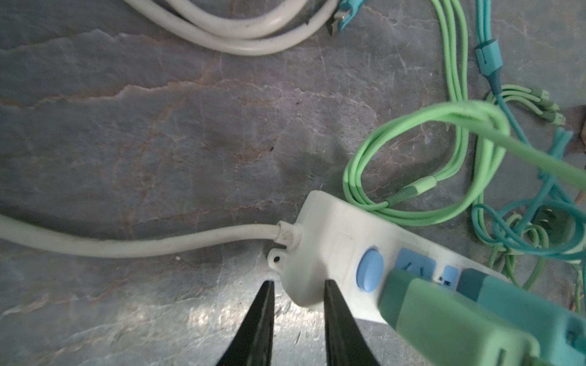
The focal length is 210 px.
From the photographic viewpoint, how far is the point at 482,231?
181mm

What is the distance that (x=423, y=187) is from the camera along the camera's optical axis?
0.143m

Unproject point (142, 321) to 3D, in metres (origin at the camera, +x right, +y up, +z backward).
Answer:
(-0.073, -0.064, -0.097)

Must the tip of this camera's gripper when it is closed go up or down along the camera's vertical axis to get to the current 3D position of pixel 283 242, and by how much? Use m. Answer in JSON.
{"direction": "up", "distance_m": 0.020}

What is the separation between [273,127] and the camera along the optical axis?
0.372 feet

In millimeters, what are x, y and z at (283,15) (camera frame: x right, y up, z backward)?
(-6, 64, -87)

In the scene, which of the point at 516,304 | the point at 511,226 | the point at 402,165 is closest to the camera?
the point at 516,304

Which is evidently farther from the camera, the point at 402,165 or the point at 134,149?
the point at 402,165

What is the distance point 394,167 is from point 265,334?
0.125 m

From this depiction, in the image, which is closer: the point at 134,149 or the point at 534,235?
the point at 134,149

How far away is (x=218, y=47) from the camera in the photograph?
97 millimetres

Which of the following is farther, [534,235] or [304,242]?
[534,235]

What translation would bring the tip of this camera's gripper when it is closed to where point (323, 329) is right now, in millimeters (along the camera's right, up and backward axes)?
(18, -43, -39)

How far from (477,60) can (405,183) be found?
0.118 m

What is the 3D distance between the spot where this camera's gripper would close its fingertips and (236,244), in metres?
0.039

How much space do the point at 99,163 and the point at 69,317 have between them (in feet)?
0.204

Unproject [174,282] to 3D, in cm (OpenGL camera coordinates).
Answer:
(-6.0, -4.9, -10.0)

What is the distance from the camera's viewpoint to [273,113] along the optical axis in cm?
11.3

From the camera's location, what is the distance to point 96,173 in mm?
87

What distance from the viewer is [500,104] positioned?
0.559 feet

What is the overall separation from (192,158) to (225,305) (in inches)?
2.95

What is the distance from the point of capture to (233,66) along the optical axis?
104 mm

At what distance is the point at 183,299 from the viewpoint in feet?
0.336

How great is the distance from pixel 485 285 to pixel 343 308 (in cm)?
10.1

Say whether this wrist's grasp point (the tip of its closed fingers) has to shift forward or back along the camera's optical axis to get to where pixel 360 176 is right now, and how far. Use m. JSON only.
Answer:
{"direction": "forward", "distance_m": 0.043}

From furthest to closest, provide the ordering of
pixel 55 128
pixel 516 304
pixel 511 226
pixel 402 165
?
pixel 511 226 > pixel 402 165 > pixel 516 304 > pixel 55 128

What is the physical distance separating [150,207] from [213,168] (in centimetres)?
3.2
